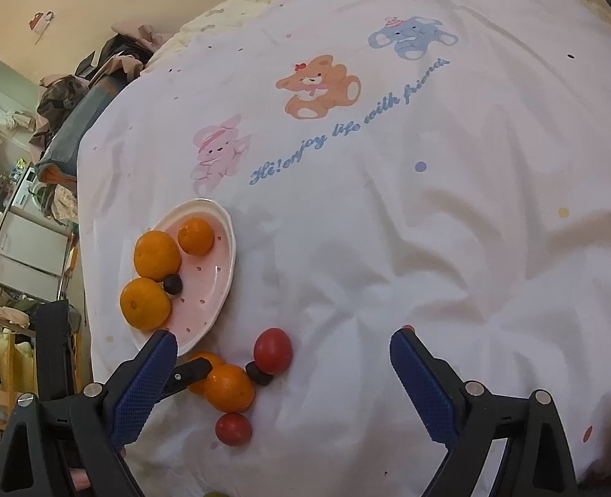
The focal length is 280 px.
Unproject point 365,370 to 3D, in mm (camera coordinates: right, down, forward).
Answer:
(42, 83, 174)

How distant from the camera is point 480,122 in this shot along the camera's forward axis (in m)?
0.190

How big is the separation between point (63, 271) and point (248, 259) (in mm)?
2587

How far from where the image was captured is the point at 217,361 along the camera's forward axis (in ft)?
0.752

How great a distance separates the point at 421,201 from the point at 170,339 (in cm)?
19.5

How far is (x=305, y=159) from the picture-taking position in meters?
0.279

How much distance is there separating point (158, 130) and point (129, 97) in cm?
27.2

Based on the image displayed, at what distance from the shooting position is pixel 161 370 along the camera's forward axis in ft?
0.290

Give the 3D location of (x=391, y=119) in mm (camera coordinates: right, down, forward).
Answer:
(88, -129, 247)

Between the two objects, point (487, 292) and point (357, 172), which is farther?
point (357, 172)

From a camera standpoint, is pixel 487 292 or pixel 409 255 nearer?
pixel 487 292

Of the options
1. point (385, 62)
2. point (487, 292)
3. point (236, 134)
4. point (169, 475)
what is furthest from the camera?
point (236, 134)

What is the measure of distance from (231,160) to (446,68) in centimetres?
28.8

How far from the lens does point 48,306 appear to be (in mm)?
132

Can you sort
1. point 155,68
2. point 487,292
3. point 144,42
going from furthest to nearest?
point 144,42, point 155,68, point 487,292

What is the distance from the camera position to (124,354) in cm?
28.3

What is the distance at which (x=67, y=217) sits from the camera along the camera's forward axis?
68.1 cm

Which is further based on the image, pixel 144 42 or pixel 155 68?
pixel 144 42

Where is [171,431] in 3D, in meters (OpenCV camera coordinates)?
(-0.138, 0.193, 0.219)

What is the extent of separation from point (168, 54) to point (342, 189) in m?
0.845

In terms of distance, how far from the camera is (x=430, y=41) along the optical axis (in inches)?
9.83

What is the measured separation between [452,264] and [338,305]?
9.2 centimetres

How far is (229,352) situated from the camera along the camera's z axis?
0.241 m
